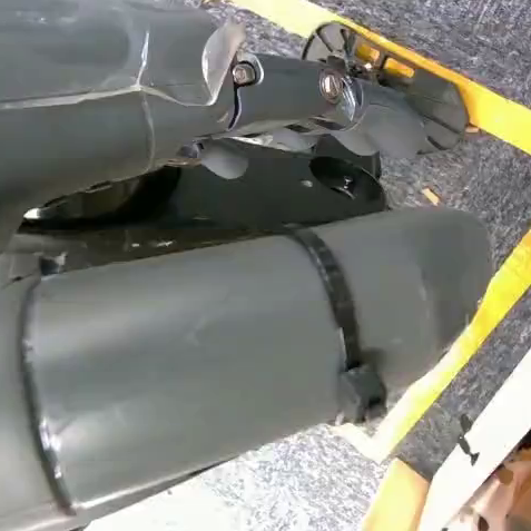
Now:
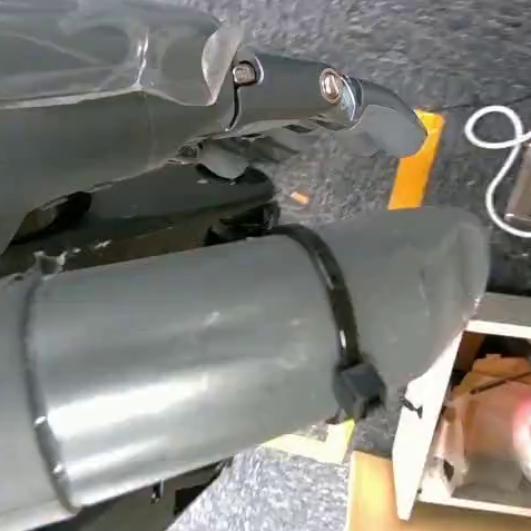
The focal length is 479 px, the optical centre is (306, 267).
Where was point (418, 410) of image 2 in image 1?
[472, 455]
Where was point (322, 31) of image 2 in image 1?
[519, 23]
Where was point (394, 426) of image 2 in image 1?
[444, 455]
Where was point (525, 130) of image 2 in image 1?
out of view
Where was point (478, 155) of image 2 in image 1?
out of view
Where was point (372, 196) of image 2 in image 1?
[509, 221]
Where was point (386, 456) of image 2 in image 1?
[426, 479]
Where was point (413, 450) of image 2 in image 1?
[453, 490]
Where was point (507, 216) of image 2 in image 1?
out of view
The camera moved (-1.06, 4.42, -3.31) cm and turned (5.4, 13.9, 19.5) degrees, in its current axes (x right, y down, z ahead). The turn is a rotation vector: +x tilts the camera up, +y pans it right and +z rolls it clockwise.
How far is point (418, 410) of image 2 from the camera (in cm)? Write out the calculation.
In image 1: (472, 455)
Lens distortion: small
Corrected for the turn = (472, 455) rotated by (-5.4, -13.9, -19.5) degrees = (413, 448)
Parallax in y = 448 - 410 = 38 px
Pixels from centre = 448 - 267 = 181 px
Depth = (focal length * move down - pixels from centre * move ahead) / parallax = (479 * 4.42 - 181 * (-3.31)) / 38 = (2117.18 - (-599.11)) / 38 = 2716.29 / 38 = 71.5 cm
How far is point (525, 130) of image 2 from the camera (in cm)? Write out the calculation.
In image 1: out of view, so can't triangulate
Depth by eye ≈ 64.6 cm
